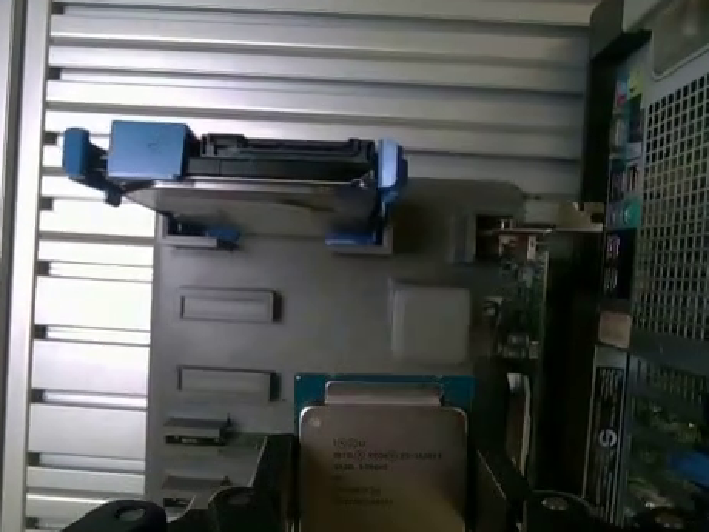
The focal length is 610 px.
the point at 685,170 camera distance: 26.8 cm
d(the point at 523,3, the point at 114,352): 32.5 cm
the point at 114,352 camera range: 36.5 cm
